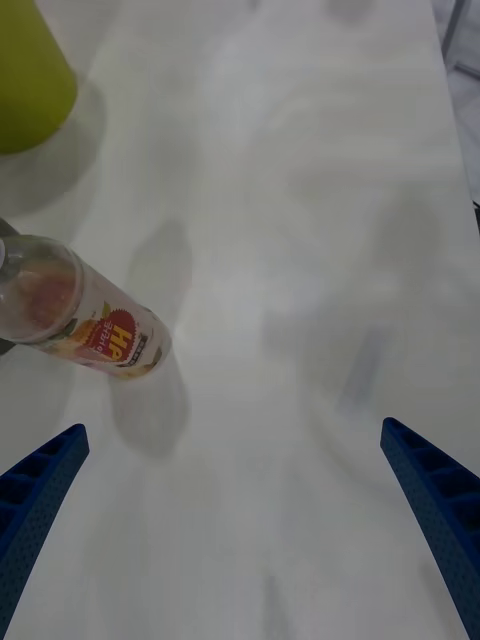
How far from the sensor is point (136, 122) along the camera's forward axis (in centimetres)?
46.4

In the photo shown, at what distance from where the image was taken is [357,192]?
0.38 metres

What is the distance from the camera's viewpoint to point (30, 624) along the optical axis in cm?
32.7

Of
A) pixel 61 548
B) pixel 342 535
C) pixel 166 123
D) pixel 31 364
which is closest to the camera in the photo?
pixel 342 535

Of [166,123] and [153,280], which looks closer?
[153,280]

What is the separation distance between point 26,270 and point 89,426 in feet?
0.65

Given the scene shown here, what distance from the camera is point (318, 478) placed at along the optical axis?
1.035ft

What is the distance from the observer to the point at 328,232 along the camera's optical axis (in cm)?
37.5

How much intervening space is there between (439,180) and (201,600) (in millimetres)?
421

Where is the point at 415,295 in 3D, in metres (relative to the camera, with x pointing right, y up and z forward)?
(0.155, 0.023, 0.343)

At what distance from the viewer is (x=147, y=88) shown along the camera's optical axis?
476mm

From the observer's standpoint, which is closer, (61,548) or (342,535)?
(342,535)

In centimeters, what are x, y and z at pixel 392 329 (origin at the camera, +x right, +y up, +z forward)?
(13.3, -0.6, 33.8)

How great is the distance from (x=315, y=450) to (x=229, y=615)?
141 millimetres

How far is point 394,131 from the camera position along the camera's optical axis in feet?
1.29

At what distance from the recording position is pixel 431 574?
0.28 meters

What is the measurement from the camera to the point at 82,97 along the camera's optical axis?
1.624ft

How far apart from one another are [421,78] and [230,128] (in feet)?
0.68

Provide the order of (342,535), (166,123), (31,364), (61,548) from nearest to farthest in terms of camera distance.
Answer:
(342,535) < (61,548) < (31,364) < (166,123)

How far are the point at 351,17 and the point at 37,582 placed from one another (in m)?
0.66

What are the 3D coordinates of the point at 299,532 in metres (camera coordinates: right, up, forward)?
(0.048, -0.166, 0.307)

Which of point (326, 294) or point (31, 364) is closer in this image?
point (326, 294)

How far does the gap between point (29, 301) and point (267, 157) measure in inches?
11.56
